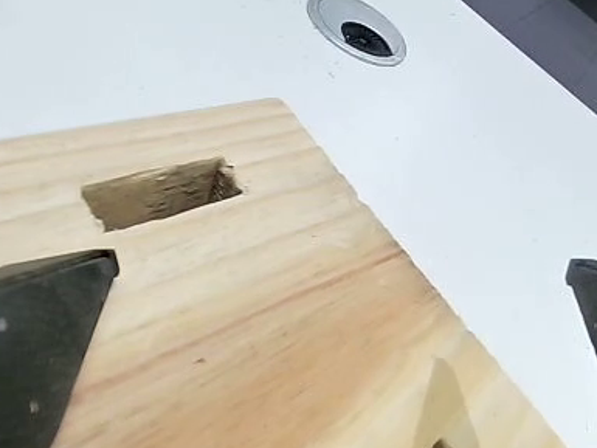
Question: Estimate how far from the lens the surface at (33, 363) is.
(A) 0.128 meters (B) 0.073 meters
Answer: (B) 0.073 meters

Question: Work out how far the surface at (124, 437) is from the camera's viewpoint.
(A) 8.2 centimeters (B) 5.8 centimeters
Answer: (A) 8.2 centimeters

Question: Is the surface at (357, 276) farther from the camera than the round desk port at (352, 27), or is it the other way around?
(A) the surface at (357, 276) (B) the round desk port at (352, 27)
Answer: (B) the round desk port at (352, 27)

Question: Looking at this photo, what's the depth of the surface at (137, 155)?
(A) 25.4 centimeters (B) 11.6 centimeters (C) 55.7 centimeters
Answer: (B) 11.6 centimeters

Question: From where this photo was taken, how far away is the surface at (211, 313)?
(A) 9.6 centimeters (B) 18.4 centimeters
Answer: (A) 9.6 centimeters

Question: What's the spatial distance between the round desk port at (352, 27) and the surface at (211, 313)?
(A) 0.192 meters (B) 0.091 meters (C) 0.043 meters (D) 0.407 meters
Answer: (A) 0.192 meters

